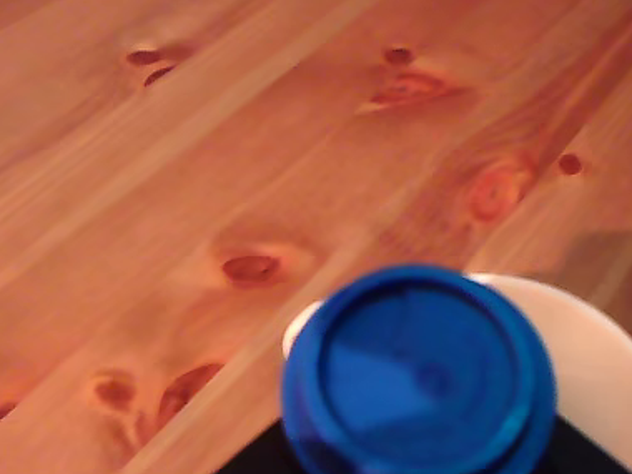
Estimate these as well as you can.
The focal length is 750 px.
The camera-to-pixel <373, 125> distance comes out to 35.4 centimeters.
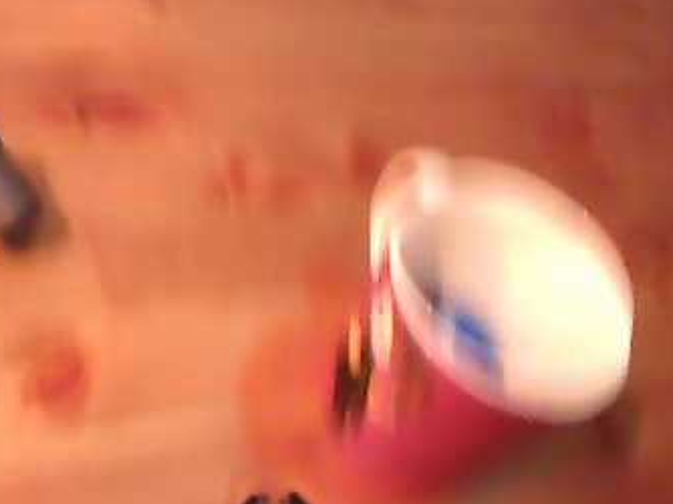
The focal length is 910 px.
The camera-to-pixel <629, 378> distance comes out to 40.0 centimeters.
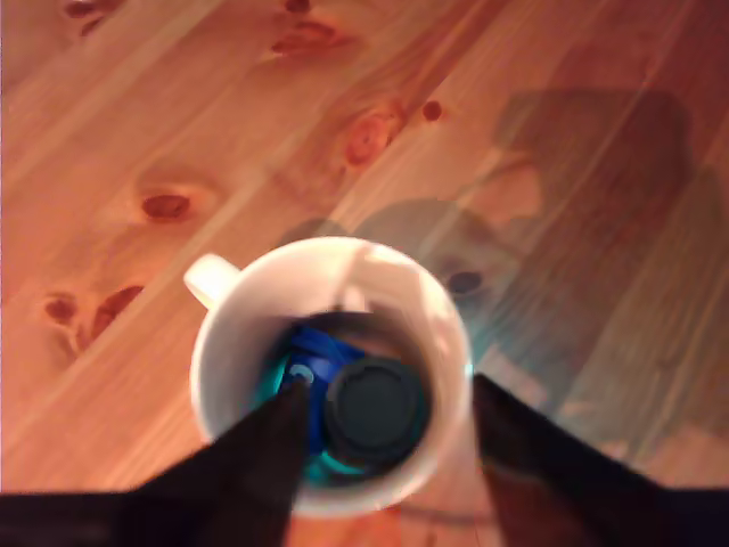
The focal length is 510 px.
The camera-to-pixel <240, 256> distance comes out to 25.1 centimeters.
